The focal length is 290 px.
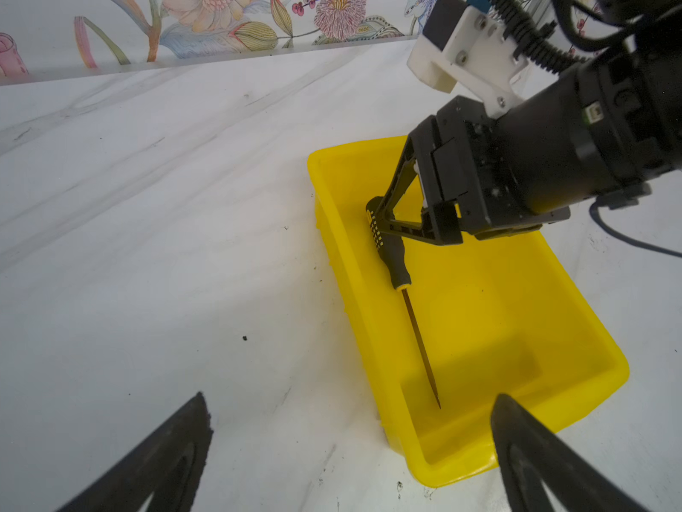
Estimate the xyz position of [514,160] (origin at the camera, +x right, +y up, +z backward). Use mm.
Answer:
(85, 44, -136)

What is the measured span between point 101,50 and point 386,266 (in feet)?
1.467

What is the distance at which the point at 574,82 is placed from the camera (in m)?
0.115

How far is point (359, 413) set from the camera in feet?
0.751

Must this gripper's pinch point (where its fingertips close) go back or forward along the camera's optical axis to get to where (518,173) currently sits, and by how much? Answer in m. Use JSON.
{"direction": "forward", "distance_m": 0.039}

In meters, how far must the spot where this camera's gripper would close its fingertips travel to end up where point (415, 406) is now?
0.163

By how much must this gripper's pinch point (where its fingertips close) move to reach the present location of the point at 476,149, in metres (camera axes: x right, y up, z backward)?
(0.062, 0.097, -0.040)

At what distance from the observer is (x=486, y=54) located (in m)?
0.152

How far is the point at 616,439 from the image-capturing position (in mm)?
243

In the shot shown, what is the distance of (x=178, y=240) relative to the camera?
10.79 inches

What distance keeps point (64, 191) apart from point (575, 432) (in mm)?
511

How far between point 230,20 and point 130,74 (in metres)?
0.151

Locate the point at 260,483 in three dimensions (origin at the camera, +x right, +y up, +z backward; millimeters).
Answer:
(-55, -148, -204)

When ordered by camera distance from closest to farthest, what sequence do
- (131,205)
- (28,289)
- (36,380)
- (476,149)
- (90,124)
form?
(476,149) → (36,380) → (28,289) → (131,205) → (90,124)

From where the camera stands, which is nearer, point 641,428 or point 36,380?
point 36,380

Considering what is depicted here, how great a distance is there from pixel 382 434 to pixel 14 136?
45.0 cm

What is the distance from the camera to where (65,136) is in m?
0.313

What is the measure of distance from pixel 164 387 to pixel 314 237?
0.167 metres

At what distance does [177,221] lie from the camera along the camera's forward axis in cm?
28.3

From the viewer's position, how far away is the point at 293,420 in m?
0.223

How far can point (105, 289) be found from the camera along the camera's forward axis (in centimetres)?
24.8

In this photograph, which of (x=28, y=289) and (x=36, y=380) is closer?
(x=36, y=380)

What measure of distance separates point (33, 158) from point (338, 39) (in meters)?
0.443

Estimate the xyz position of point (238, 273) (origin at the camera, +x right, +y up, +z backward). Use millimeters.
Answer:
(-93, -15, -267)

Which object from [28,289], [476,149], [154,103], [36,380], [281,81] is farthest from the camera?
[281,81]

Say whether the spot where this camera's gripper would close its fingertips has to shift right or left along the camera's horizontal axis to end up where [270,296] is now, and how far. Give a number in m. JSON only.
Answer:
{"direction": "left", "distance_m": 0.067}

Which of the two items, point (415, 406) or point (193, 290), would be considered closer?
point (415, 406)
